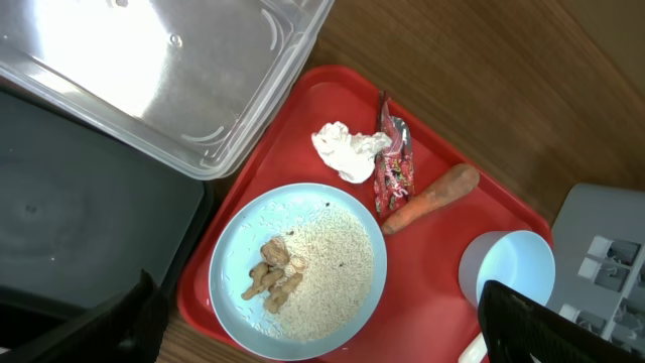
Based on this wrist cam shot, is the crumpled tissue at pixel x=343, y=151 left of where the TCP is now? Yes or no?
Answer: no
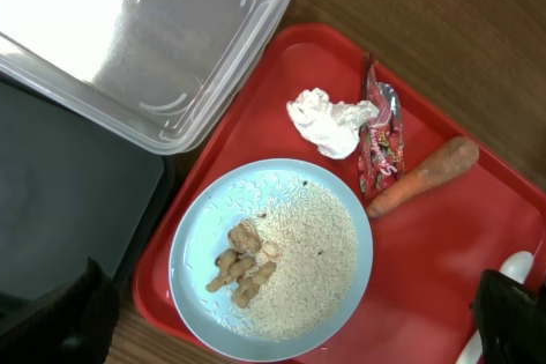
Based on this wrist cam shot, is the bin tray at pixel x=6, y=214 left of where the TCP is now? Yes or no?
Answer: yes
